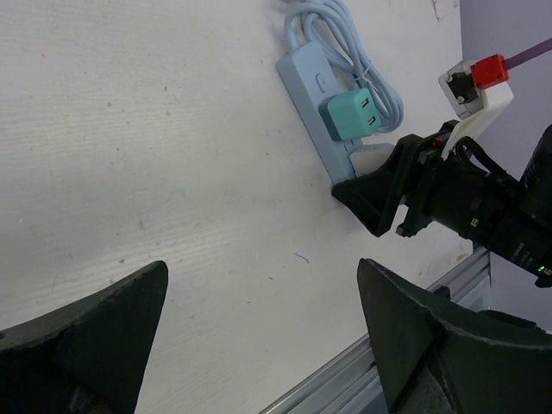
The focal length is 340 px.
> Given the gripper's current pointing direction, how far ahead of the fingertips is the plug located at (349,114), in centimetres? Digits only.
18.4
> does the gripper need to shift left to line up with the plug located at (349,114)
no
